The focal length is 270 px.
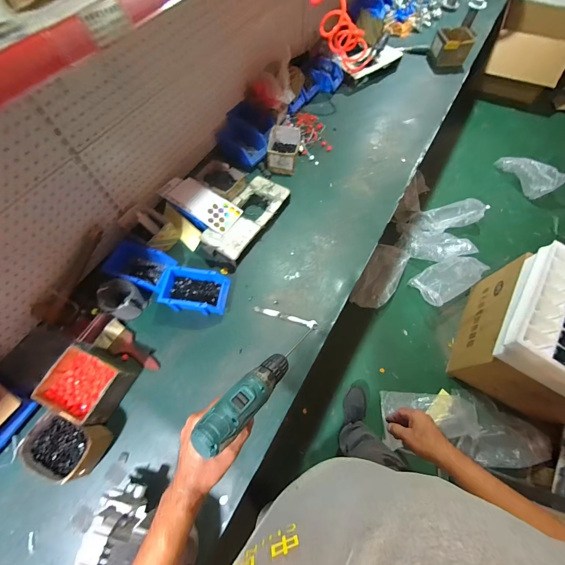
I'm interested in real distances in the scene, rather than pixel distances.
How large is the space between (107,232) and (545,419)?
1805 mm

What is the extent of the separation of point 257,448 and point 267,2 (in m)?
1.510

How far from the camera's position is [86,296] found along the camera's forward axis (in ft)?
2.610

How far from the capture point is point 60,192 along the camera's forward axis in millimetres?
674

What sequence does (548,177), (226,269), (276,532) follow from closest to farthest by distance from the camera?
(276,532) → (226,269) → (548,177)

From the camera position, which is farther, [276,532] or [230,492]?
[230,492]

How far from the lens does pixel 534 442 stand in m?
1.223

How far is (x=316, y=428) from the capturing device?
5.051 feet

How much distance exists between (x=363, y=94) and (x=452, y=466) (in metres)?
1.507

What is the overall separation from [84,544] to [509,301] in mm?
1679

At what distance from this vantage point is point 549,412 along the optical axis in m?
1.093

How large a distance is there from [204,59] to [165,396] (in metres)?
1.049

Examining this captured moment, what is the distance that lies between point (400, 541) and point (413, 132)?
1.409 m

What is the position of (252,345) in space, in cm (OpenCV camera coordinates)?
(-8.8, 18.2, 79.5)

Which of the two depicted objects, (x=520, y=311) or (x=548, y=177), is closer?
(x=520, y=311)

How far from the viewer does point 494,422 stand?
1339 millimetres

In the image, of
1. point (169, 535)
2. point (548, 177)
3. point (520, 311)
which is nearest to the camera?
point (169, 535)

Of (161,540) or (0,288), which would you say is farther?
(0,288)

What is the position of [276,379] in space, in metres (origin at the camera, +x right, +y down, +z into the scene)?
(-0.009, 0.150, 0.428)

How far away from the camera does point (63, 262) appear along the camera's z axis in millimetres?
768

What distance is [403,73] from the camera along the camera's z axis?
1399 mm

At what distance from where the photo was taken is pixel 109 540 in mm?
528

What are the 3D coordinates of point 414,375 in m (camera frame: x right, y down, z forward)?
(0.695, 0.491, 1.448)
